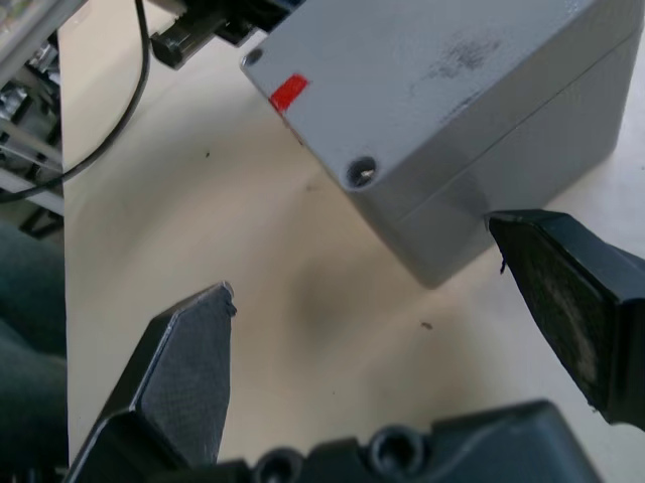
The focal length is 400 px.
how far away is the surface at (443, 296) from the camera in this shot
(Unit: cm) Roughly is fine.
I'd say 13 cm.
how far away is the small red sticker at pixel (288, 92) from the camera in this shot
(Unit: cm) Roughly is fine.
I'd say 11 cm.
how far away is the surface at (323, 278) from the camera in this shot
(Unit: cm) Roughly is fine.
I'd say 16 cm.
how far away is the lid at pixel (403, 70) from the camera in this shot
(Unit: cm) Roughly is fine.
I'd say 9 cm.
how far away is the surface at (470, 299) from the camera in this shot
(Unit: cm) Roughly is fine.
I'd say 13 cm.
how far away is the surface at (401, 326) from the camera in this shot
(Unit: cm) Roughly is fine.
I'd say 13 cm.
